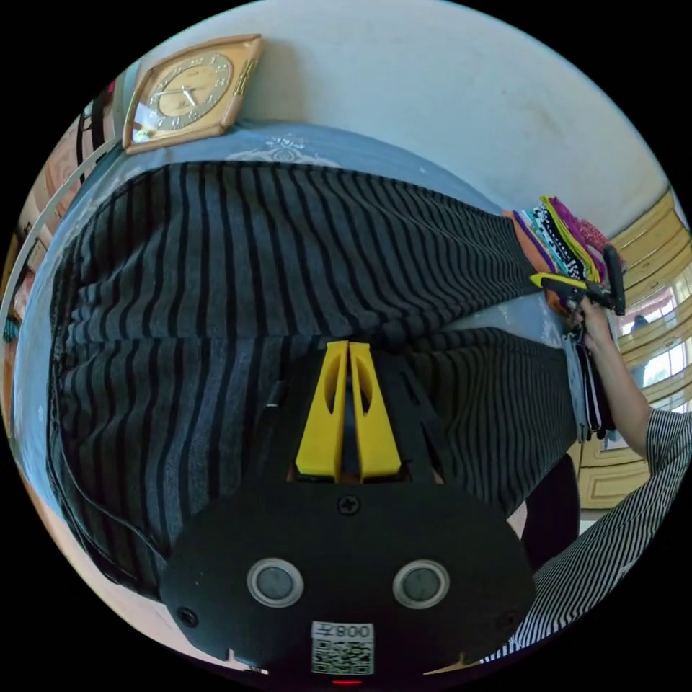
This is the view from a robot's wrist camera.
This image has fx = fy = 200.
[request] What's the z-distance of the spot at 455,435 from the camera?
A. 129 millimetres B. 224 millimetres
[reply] B
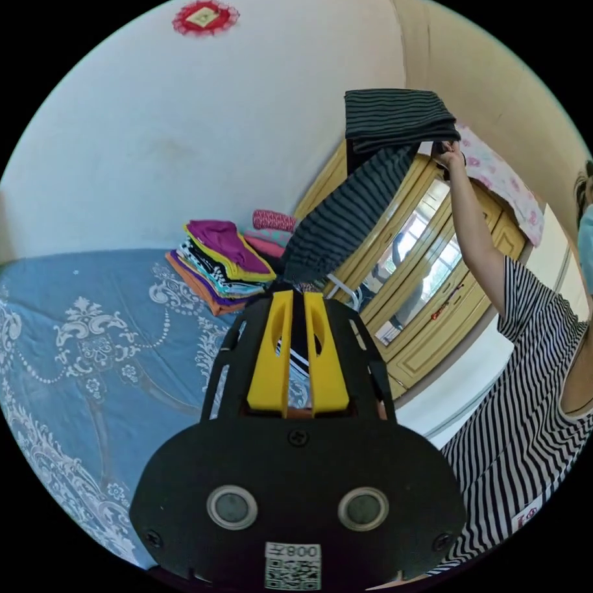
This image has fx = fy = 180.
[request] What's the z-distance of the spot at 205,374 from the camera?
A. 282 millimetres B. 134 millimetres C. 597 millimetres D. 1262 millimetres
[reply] C
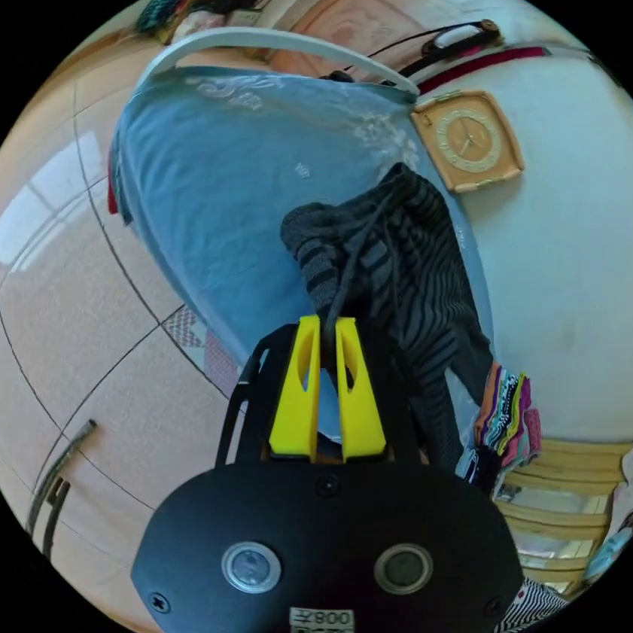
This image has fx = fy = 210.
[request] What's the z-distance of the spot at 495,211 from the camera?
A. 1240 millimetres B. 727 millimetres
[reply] B
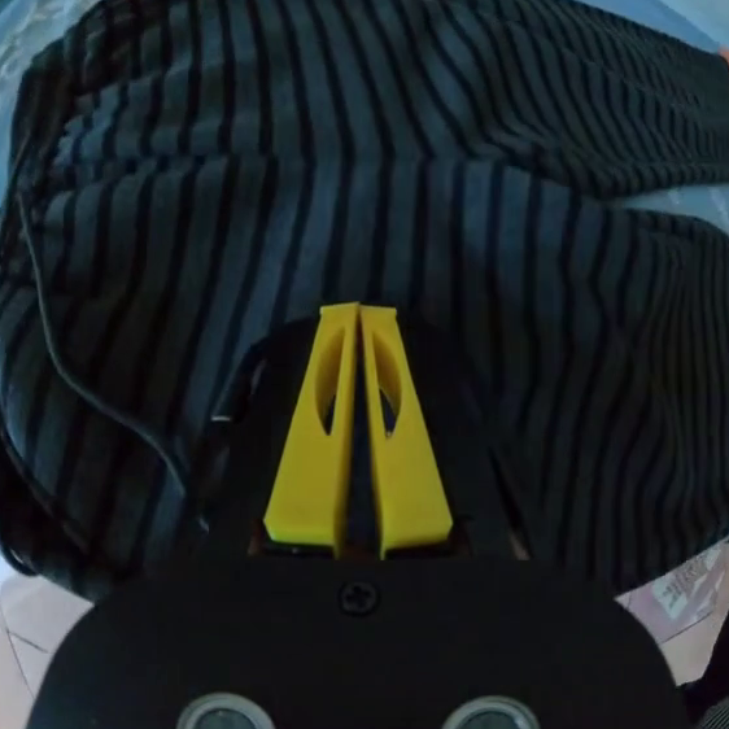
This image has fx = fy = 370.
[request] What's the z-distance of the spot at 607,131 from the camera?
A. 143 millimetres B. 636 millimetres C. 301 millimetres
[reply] C
